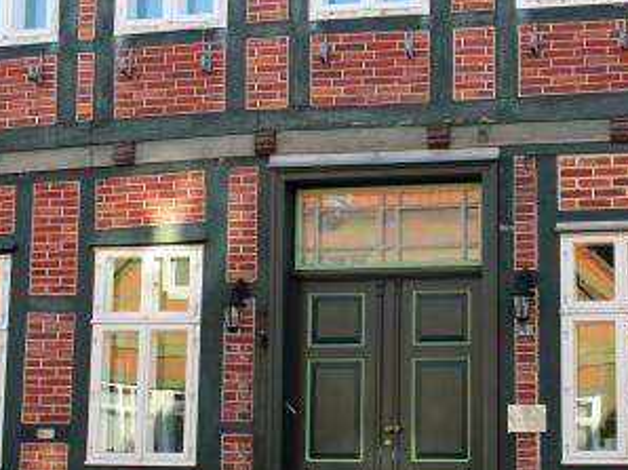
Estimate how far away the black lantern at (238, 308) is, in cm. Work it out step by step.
Edge pixels: (245, 279), (228, 332)
Physical size ~ 42.4 cm
Size in pixels = sqrt((245 - 228)**2 + (332 - 279)**2) = 56 px
Focal length ~ 1480 px
Distance from the camera = focal length * physical size / size in pixels = 1480 * 42.4 / 56 = 1120.6 cm
